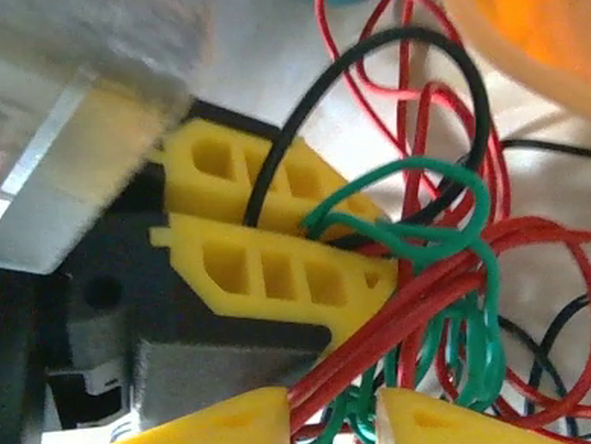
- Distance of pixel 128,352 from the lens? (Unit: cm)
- 10.7 cm
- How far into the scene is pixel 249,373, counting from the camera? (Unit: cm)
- 11.2 cm
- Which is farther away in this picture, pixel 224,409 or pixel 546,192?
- Pixel 546,192
